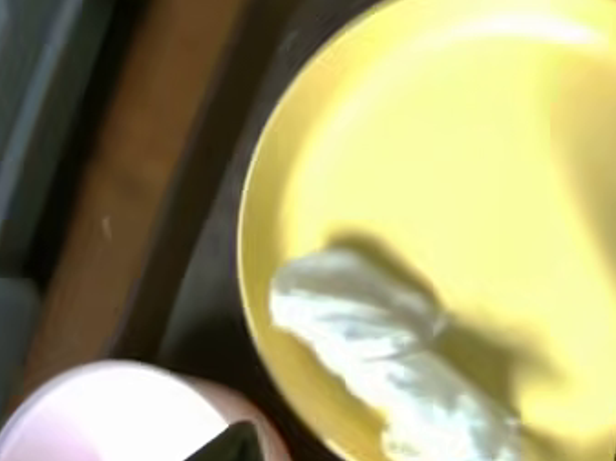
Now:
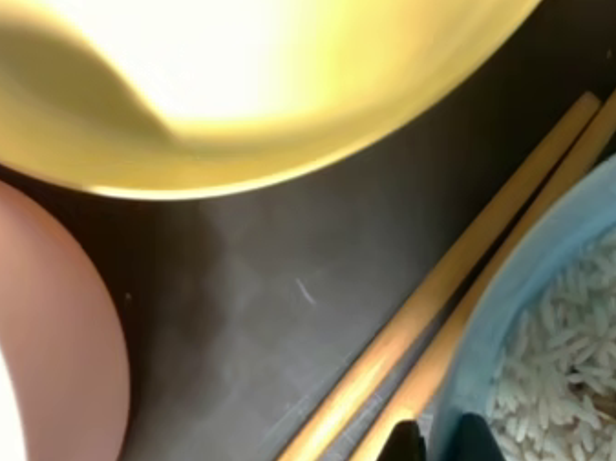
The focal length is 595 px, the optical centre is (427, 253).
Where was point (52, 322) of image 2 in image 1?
out of view
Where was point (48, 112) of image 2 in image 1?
[309, 397]
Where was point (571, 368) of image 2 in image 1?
out of view
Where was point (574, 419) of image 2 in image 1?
out of view
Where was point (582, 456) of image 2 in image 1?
out of view
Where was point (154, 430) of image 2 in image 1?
out of view
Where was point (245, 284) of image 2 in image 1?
out of view
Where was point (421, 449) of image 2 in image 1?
on the gripper
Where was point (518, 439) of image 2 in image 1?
out of view
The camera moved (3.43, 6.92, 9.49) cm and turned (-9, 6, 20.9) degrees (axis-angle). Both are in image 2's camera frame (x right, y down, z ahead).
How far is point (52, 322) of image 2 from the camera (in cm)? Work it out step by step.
Match in image 1: out of view, so can't triangulate
Depth by eye ≈ 11.4 cm
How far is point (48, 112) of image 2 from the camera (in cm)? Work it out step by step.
Match in image 1: (309, 397)
Lens distortion: small
With the camera's turn undone = (309, 397) rotated by (9, -6, -20.9) degrees = (291, 348)
Parallax in x = 291 − 48 = 243 px
Pixels from centre = 291 − 427 = -136 px
Depth = (focal length × move right − pixels from centre × move ahead) ÷ parallax = (595 × 3.43 − (-136) × 9.49) ÷ 243 = (2040.85 − (-1290.64)) ÷ 243 = 3331.49 ÷ 243 = 13.7 cm
